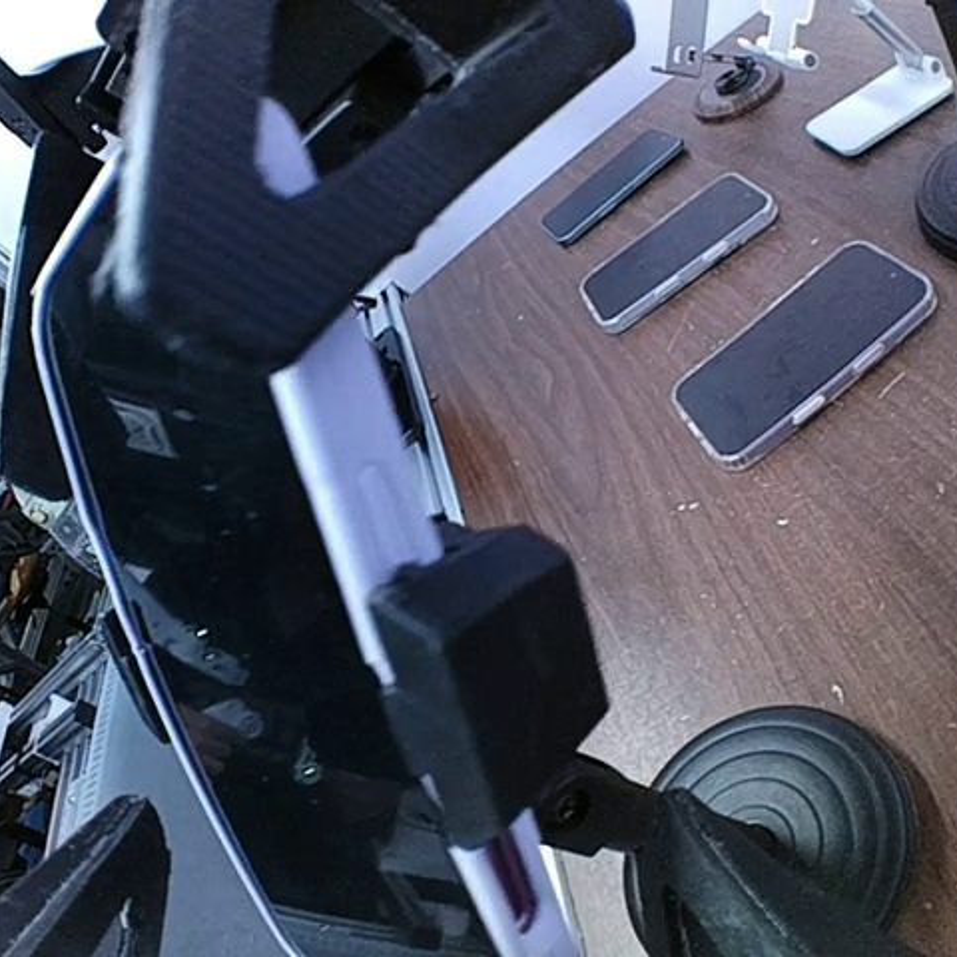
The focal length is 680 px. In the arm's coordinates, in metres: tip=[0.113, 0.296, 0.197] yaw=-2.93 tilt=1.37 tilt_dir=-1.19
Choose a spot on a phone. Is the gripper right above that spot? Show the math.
Phone: at (862, 304)
Where the gripper would land: (743, 933)
Gap right in the picture ≈ 0.176 m
Gap up in the picture ≈ 0.235 m
Picture right, in the arm's axes = (cos(yaw), sin(yaw)) = (cos(-2.93), sin(-2.93)) = (-0.978, -0.210)
Picture up, in the arm's axes = (-sin(yaw), cos(yaw)) = (0.210, -0.978)
Move = gap right × picture right + gap up × picture up = 0.176 × (-0.978, -0.210) + 0.235 × (0.210, -0.978) = (-0.123, -0.267) m
Goal = tip + move = (0.113, 0.296) + (-0.123, -0.267) = (-0.010, 0.029) m
Distance to move = √((-0.123)² + (-0.267)²) = 0.294 m
Lined up (within 0.02 m)? 0.294 ≥ 0.02, so no
